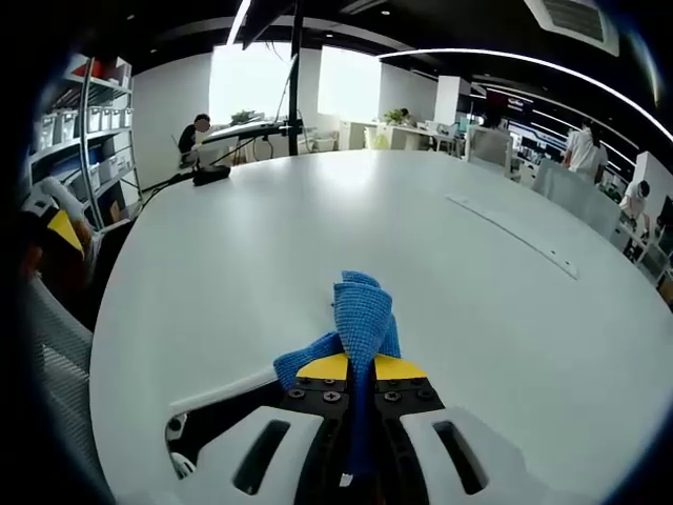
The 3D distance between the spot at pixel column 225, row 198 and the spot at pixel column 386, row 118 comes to 175.6 in.
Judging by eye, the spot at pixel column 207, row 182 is 16.6 in from the camera.
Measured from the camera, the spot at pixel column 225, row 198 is 13.5 in away.
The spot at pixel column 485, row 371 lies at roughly 4.6 in from the camera.
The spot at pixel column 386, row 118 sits 149.2 in from the camera.
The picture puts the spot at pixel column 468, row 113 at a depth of 109.1 in.
